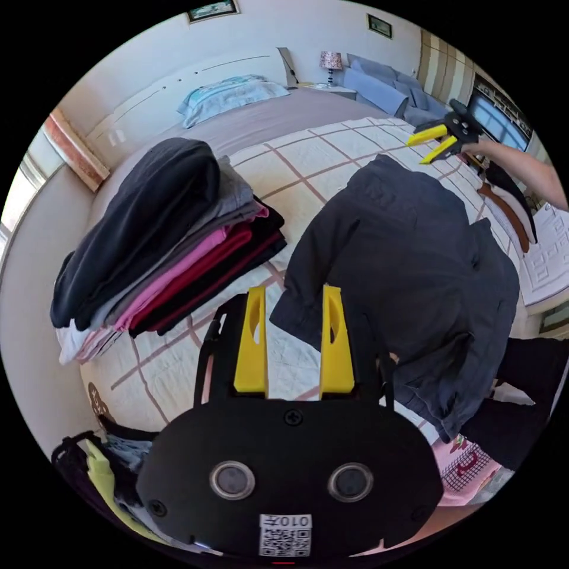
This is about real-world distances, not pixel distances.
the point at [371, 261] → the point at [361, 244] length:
3.2 centimetres
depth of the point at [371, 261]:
23.2 centimetres
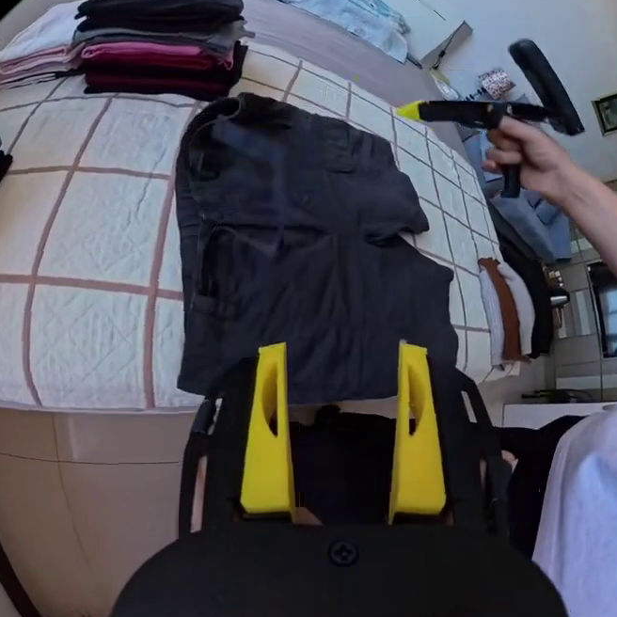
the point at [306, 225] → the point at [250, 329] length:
17.6 centimetres
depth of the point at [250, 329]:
32.1 centimetres
